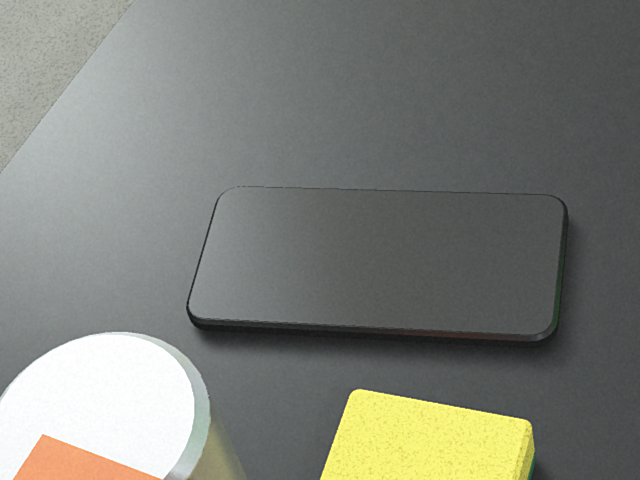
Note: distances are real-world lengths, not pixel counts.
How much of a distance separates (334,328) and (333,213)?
0.060m

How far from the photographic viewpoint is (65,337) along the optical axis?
1.960 ft

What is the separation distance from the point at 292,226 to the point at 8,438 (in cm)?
19.9

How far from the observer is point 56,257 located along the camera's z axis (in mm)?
627

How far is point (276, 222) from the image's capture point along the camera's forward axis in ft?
1.987

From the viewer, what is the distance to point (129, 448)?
42.5 cm

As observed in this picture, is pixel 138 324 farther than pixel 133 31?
No

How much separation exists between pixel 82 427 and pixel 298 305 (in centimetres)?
15.9

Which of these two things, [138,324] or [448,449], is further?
[138,324]

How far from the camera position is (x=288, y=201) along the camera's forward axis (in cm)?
61.2

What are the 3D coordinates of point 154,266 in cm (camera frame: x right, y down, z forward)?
(-7.3, 1.2, 61.3)

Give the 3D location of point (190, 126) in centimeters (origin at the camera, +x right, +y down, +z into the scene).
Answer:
(-6.2, -5.4, 66.3)

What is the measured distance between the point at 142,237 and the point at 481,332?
6.51 inches

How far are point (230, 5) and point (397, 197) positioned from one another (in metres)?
0.169

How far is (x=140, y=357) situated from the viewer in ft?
1.463

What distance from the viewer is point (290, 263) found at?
0.590 metres

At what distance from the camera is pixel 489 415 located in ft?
1.663

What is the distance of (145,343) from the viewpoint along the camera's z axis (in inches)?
17.68

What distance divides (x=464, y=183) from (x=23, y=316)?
0.201m

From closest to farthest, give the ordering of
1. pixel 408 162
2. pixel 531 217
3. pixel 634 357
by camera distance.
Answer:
pixel 634 357
pixel 531 217
pixel 408 162

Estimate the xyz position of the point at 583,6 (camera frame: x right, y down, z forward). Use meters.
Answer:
(0.126, -0.111, 0.666)

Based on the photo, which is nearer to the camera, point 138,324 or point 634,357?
point 634,357

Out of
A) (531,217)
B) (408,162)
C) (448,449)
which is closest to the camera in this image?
(448,449)
